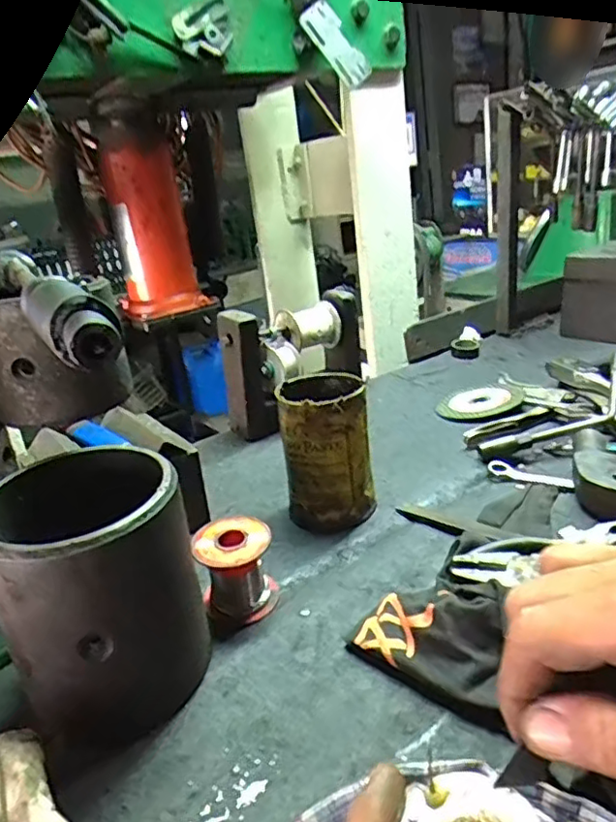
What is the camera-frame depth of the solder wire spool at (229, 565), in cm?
42.8
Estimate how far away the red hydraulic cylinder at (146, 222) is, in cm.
86.5
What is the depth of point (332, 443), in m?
0.48
